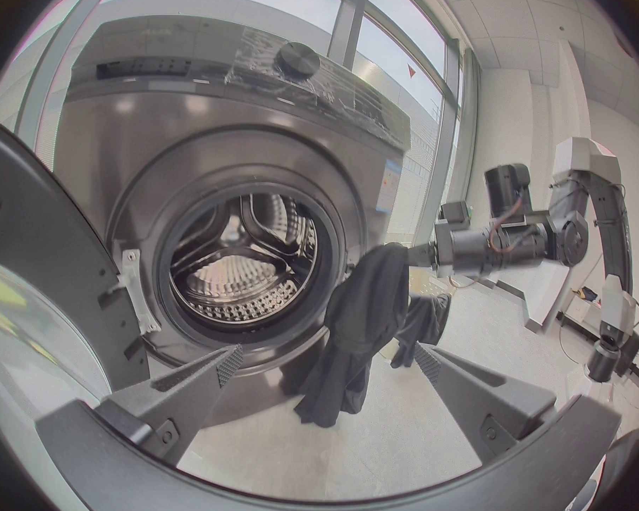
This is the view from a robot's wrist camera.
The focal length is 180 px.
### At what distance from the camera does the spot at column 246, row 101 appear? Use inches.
~6.6 in

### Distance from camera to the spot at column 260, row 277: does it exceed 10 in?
yes

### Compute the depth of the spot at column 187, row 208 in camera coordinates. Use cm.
~18.8 cm

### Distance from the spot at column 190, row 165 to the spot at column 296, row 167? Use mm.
~141 mm

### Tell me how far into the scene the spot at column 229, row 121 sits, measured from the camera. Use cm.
~17.0 cm

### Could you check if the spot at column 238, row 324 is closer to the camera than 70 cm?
yes

